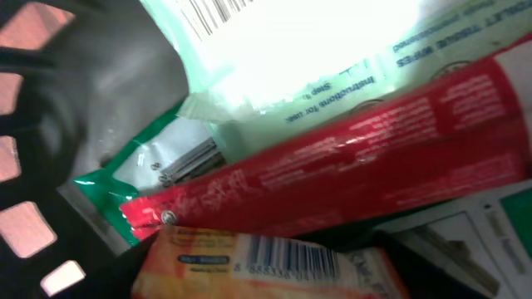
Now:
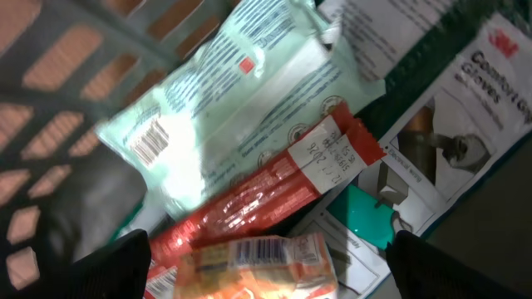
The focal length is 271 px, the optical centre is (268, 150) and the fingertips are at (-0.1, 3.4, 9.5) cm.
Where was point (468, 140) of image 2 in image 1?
out of view
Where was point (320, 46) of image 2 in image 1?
out of view
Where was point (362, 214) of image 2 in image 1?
out of view
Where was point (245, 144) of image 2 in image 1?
[416, 37]
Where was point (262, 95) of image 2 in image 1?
out of view
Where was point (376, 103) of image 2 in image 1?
out of view
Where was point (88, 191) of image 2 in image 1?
[101, 70]
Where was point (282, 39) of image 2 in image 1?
out of view
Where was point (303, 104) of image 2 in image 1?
out of view
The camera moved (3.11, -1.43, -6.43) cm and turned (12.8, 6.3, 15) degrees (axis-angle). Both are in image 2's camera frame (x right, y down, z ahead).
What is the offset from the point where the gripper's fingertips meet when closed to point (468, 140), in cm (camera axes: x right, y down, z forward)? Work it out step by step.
Same point in image 1: out of view, so can't triangulate
Depth by eye ≈ 14.1 cm
Right of the camera ≈ 10.6 cm
Down from the camera ≈ -0.5 cm
From the fingertips = (right, down, depth) - fingertips = (10.6, -0.5, 14.1) - (-0.1, 3.4, 9.5) = (10.7, -3.9, 4.6) cm
Between the fingers? no
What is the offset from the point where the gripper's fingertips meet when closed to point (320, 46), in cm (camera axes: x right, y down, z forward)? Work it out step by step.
Same point in image 1: out of view, so can't triangulate
Depth by eye ≈ 11.8 cm
Right of the camera = (x - centre x) · depth / focal length = (320 - 268) · 11.8 / 271 = 2.3 cm
Down from the camera = (y - centre y) · depth / focal length = (46 - 150) · 11.8 / 271 = -4.5 cm
From the fingertips = (right, down, depth) - fingertips = (2.3, -4.5, 11.8) - (-0.1, 3.4, 9.5) = (2.4, -7.9, 2.3) cm
Between the fingers? no
